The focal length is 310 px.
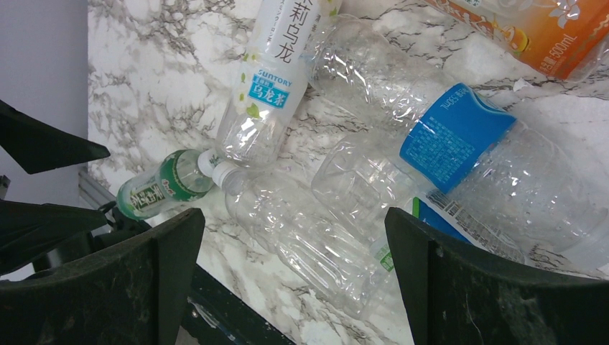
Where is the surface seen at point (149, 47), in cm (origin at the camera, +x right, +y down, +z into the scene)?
(-24.2, -19.6, 47.3)

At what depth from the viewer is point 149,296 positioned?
3.78 inches

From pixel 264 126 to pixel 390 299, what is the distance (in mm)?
191

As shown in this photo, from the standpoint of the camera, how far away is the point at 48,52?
59.7 centimetres

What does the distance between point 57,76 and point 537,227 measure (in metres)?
0.806

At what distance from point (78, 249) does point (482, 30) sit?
0.553 m

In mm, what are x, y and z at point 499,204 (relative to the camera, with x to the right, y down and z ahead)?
(106, 16, 170)

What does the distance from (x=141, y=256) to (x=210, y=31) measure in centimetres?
36.2

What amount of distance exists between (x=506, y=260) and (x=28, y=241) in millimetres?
309

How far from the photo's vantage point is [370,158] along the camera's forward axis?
211 millimetres

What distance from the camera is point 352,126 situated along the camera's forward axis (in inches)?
11.10

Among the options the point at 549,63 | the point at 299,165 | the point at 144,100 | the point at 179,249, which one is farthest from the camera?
the point at 144,100

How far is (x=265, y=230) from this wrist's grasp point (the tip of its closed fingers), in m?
0.133

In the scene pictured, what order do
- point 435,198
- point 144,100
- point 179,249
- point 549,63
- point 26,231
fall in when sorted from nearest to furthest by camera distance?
point 179,249 → point 549,63 → point 435,198 → point 26,231 → point 144,100

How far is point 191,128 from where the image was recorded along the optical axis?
0.431 metres

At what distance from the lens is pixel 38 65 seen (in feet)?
1.941

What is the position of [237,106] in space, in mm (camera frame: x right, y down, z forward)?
(-62, -60, 276)

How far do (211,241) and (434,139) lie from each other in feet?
1.135

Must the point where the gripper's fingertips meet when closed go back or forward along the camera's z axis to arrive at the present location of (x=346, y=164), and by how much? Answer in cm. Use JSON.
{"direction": "forward", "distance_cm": 6.7}

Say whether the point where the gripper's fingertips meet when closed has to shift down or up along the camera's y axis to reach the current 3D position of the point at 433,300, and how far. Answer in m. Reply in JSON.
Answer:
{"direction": "down", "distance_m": 0.020}

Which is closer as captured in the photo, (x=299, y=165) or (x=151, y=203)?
(x=299, y=165)

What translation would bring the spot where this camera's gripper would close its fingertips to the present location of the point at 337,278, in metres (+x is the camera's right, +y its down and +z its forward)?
(0.030, 0.060, 0.087)

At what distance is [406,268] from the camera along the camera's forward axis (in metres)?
0.120

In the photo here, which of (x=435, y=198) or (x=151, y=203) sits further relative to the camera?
(x=151, y=203)

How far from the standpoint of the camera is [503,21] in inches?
6.39

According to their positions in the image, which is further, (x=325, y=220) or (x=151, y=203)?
(x=151, y=203)

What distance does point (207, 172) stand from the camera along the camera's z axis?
34.6 cm
